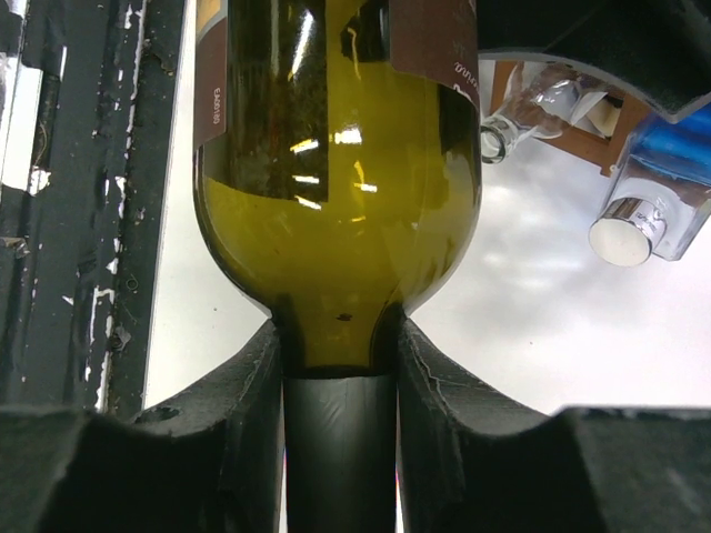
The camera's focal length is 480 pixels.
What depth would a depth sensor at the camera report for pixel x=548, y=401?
approximately 42.3 centimeters

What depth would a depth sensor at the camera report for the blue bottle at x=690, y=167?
approximately 27.0 centimeters

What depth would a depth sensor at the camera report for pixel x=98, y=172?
approximately 27.2 centimeters

